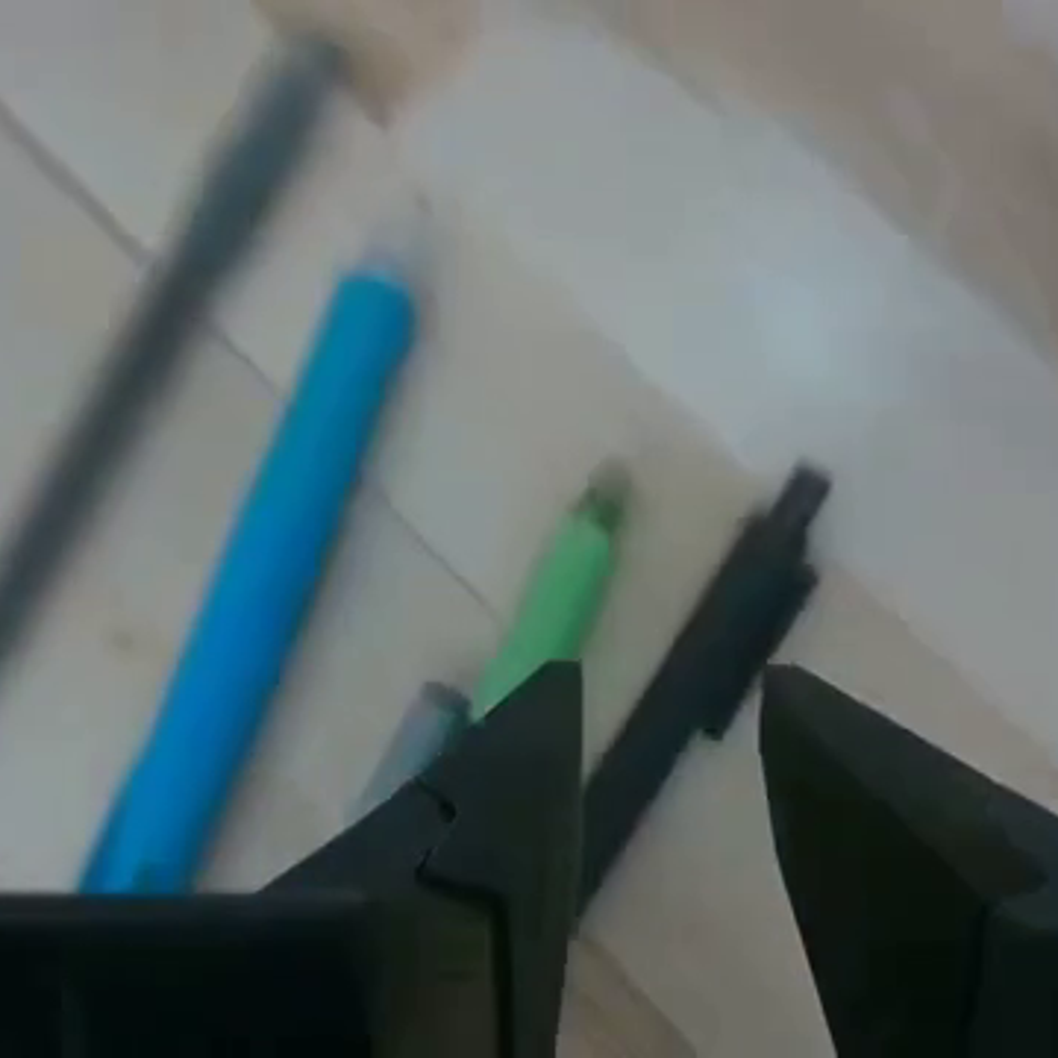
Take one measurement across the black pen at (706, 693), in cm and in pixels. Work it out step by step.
Physical size: about 1.3 cm
Opposite edges: (660, 665), (735, 711)
Size in the image = sqrt((735 - 660)^2 + (711 - 665)^2) = 88 px
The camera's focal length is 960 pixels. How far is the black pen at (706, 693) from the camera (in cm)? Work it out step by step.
Depth = focal length * physical size / size in the image = 960 * 1.3 / 88 = 14.2 cm
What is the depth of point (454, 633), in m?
0.15
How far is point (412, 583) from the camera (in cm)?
15.5
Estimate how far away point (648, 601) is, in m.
0.15
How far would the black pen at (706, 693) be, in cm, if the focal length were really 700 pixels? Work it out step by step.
Depth = focal length * physical size / size in the image = 700 * 1.3 / 88 = 10.3 cm
